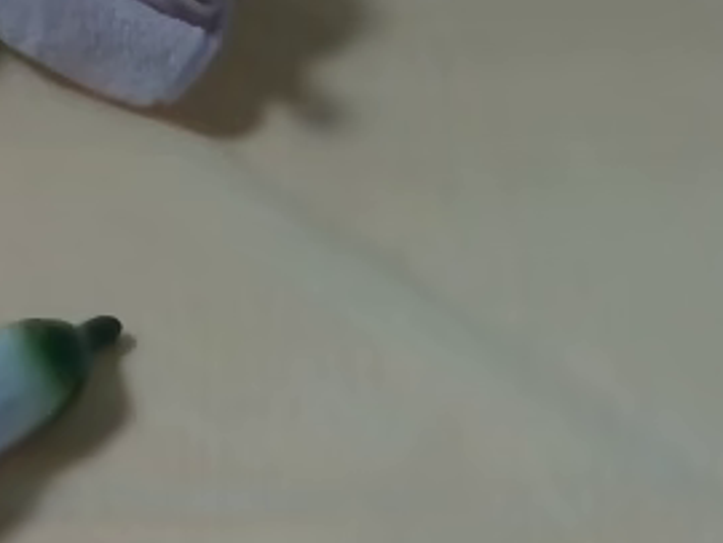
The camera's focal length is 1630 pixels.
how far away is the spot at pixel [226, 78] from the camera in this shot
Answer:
The depth is 55.8 centimeters.
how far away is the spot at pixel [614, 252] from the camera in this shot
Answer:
The depth is 52.2 centimeters.
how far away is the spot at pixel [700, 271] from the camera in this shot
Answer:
The depth is 52.0 centimeters.
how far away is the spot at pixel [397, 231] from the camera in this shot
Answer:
The depth is 51.9 centimeters.
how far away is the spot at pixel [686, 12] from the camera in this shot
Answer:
The depth is 61.1 centimeters.
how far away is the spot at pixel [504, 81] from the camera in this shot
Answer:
The depth is 57.3 centimeters.
